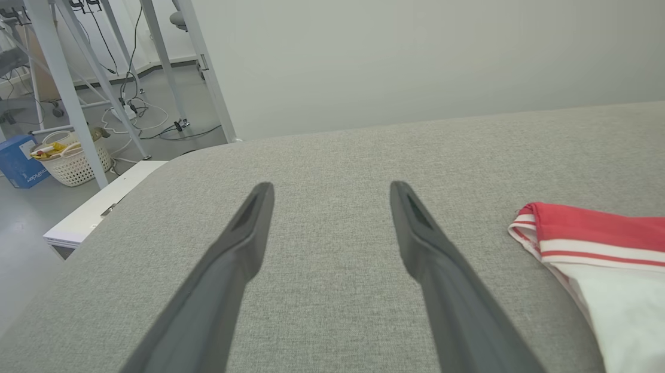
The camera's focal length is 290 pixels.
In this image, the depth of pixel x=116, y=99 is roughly 116.5 centimeters.
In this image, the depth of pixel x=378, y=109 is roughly 67.2 centimeters.
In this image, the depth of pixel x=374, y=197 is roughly 29.8 centimeters.
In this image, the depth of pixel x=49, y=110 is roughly 212.5 centimeters.
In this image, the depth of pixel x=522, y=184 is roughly 28.5 centimeters.
